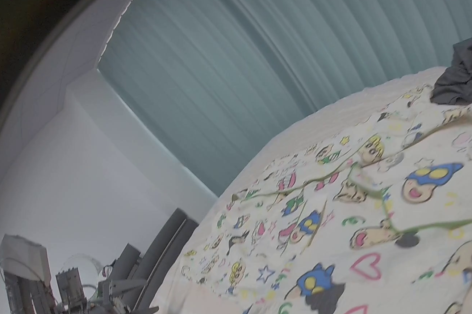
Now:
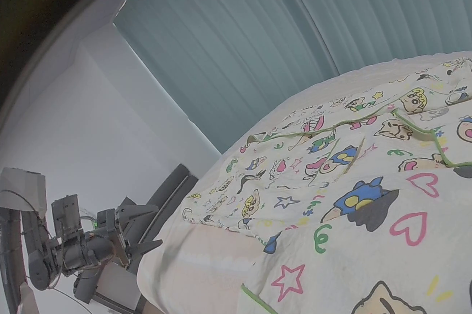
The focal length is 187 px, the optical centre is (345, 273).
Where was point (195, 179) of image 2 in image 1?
[193, 223]
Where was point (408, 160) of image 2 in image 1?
[359, 231]
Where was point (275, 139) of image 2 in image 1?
[255, 198]
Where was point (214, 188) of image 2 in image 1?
[208, 244]
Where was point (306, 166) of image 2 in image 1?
[279, 232]
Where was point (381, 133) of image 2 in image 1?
[340, 197]
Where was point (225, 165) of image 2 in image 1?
[216, 219]
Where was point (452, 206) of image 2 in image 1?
[389, 284]
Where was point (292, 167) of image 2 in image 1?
[269, 231]
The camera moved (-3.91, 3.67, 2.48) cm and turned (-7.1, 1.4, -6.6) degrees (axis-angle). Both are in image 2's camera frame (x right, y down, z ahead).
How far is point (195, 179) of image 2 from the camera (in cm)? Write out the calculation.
Same point in image 1: (193, 223)
Lens distortion: too large to triangulate
Estimated depth ≈ 159.6 cm
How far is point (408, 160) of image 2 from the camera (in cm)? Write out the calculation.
Same point in image 1: (359, 231)
Lens distortion: too large to triangulate
Estimated depth ≈ 13.6 cm
